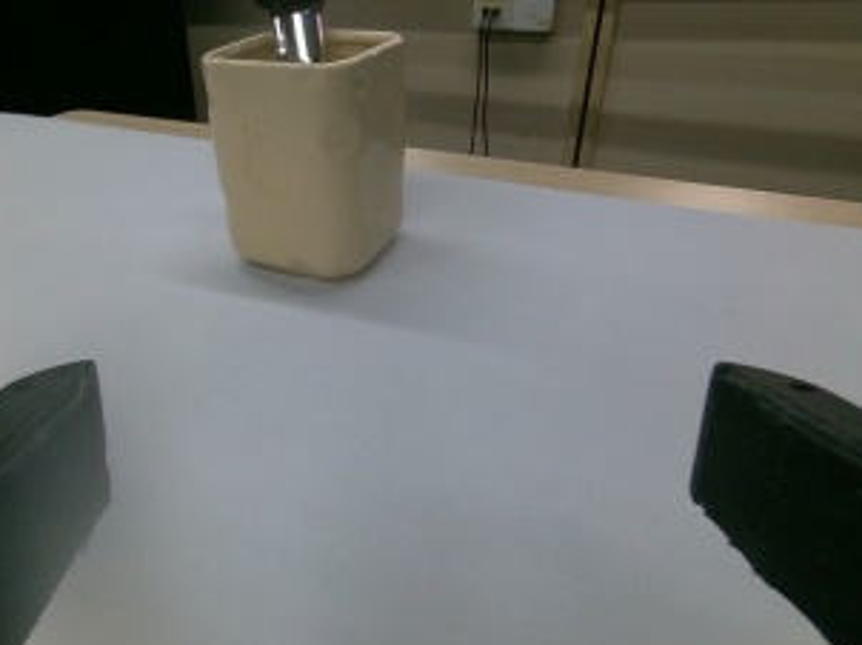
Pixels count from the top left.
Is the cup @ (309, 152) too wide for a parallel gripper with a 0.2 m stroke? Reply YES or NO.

NO

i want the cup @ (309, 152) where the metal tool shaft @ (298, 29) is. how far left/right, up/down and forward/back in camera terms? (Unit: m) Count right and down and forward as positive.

[-0.008, -0.074, 0.034]

